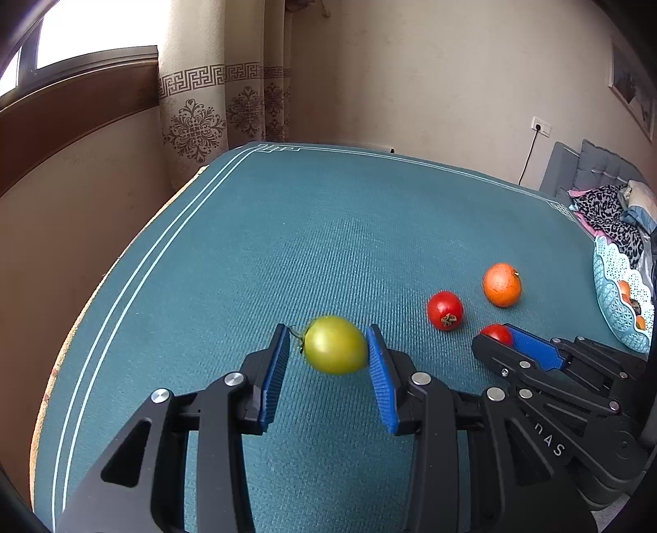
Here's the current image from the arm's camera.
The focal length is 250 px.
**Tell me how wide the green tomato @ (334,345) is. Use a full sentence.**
The real-world width of the green tomato @ (334,345) is close to 1.1 inches.

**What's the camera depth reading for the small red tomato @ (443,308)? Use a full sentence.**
Seen from the camera, the small red tomato @ (443,308) lies at a depth of 6.4 inches.

